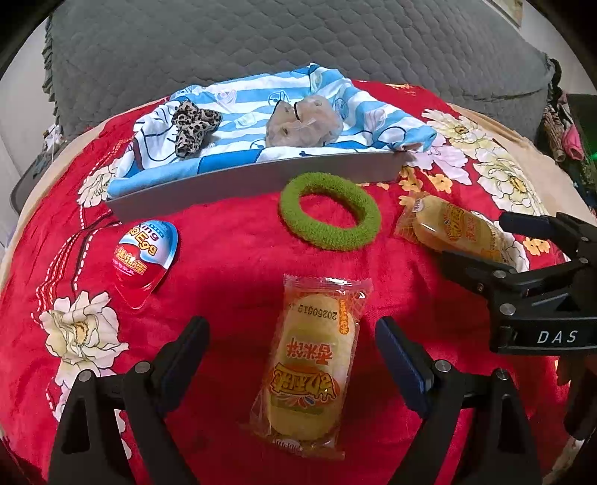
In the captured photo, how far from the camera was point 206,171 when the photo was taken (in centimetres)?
17.3

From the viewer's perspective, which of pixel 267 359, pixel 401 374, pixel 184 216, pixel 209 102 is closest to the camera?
pixel 401 374

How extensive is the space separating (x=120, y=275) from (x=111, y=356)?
0.065 meters

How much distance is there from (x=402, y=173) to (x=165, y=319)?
260 millimetres

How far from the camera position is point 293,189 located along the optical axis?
0.183 metres

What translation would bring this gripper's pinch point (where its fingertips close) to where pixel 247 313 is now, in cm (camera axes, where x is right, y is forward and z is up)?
(-3.0, 1.0, -0.2)

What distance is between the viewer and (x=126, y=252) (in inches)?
5.36

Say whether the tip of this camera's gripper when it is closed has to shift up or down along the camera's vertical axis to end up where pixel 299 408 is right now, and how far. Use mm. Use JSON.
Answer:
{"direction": "down", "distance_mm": 37}

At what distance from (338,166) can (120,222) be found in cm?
22.4

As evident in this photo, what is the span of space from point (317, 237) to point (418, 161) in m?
0.167

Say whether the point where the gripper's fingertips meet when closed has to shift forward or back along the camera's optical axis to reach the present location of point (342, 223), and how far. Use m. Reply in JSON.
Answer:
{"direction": "forward", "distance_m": 0.050}

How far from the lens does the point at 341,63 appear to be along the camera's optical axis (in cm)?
44.3

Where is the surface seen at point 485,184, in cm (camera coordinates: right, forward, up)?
(24.5, 21.1, 9.1)

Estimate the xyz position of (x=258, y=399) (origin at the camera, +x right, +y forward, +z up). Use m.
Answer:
(-0.019, 0.102, -0.074)

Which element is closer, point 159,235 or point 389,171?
point 159,235

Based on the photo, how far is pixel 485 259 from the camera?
0.092m

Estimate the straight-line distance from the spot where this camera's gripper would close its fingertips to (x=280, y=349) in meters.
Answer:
0.027

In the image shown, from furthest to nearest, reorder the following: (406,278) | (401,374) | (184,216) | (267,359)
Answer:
(184,216) > (406,278) > (267,359) > (401,374)

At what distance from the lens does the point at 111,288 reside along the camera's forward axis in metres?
0.147

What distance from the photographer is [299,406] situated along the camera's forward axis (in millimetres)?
92

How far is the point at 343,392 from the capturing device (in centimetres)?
9.8

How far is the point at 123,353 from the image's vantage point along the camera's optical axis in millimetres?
126

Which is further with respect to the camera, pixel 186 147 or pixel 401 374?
pixel 186 147

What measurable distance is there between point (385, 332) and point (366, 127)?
0.783 ft

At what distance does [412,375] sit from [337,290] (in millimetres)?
66

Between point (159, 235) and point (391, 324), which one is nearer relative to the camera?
point (391, 324)

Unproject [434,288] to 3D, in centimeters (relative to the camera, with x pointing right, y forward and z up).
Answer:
(10.0, 14.4, -2.4)
